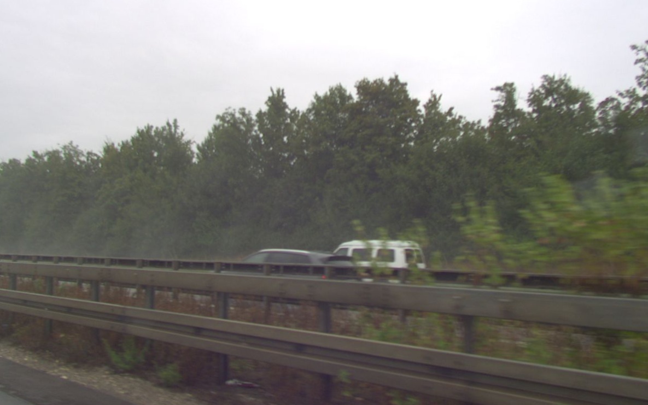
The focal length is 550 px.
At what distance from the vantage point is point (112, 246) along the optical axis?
48.2 m

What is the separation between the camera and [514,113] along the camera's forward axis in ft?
111

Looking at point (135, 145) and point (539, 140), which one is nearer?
point (539, 140)

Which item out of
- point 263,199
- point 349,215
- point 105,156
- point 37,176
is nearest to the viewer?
point 349,215

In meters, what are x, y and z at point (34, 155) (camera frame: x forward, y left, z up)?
(68.90, 37.60, 6.00)

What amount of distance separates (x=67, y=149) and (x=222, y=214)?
32.8m

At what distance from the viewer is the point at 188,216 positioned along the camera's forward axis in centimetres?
4559

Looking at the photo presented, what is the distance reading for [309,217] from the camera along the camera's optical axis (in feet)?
125

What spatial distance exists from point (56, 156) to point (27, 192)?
830 cm

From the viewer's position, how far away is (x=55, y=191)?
61.0 meters

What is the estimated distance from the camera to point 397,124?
37.1 meters

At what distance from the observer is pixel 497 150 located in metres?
33.0

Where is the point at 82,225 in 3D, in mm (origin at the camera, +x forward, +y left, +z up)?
(53886, 24524, -2227)

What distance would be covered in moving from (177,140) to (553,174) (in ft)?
117

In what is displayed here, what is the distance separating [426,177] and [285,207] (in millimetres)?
10914

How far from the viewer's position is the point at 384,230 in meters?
33.5

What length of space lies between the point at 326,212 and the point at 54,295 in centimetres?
2861

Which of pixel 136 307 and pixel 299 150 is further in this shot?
pixel 299 150

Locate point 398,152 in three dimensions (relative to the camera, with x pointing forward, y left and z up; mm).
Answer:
(37417, -4995, 3259)

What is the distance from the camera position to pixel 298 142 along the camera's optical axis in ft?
131

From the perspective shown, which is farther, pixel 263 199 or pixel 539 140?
pixel 263 199

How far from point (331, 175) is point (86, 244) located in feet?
97.2

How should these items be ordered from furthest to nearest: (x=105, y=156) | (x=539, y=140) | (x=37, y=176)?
(x=37, y=176)
(x=105, y=156)
(x=539, y=140)
